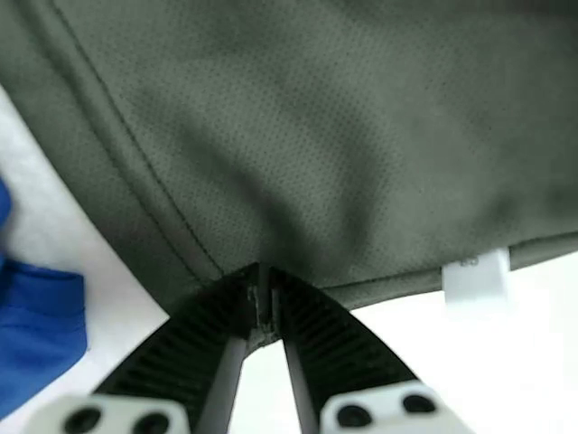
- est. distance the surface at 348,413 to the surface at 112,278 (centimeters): 12.0
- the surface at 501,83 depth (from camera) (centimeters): 13.0
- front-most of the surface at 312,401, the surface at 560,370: surface at 312,401
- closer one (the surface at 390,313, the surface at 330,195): surface at 330,195
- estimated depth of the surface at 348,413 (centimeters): 7.4
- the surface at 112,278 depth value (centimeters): 16.2
